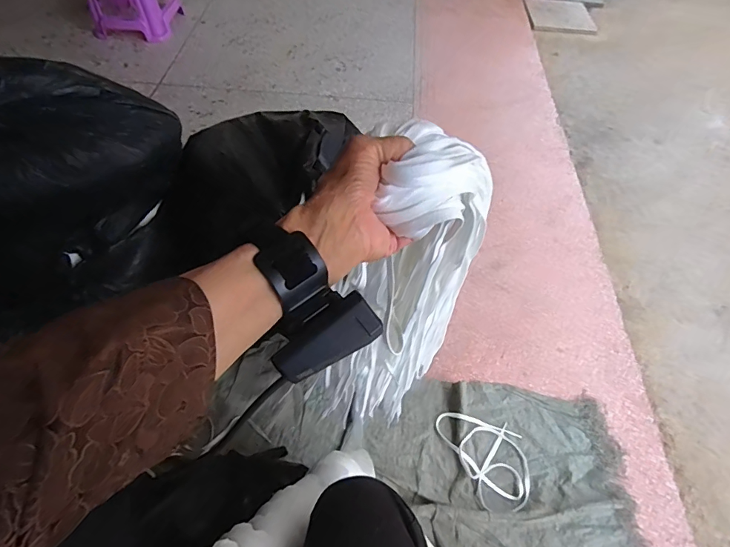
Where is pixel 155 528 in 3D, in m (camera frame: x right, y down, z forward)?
(-0.299, 0.363, 0.604)

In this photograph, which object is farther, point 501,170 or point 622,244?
point 501,170

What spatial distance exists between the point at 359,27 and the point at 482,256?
183.0cm

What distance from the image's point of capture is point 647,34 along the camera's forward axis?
2.272m

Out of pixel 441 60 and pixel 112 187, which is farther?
pixel 441 60

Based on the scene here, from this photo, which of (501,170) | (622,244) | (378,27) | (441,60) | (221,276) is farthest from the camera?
(378,27)

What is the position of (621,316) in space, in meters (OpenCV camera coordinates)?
(0.656, 0.111, 1.133)

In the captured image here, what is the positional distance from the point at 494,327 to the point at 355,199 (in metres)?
0.885

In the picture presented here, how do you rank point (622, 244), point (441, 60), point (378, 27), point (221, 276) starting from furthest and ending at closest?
point (378, 27), point (441, 60), point (622, 244), point (221, 276)

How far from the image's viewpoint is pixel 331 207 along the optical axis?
0.286 metres

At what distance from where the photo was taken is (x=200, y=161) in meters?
0.854

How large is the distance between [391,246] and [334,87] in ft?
6.187

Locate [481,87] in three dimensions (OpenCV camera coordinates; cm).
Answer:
(47.6, -76.0, 178.4)

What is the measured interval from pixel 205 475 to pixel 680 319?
119.0cm

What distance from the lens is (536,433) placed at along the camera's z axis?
0.932 metres

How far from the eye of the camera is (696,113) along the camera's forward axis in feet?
5.874

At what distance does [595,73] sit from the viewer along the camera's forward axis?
1975 mm

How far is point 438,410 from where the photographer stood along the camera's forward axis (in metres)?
0.955

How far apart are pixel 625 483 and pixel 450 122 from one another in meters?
1.265

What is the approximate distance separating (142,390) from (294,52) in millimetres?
2559

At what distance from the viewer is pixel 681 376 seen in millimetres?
1072

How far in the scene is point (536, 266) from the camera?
1.220 metres

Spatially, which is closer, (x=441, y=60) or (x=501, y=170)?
(x=501, y=170)
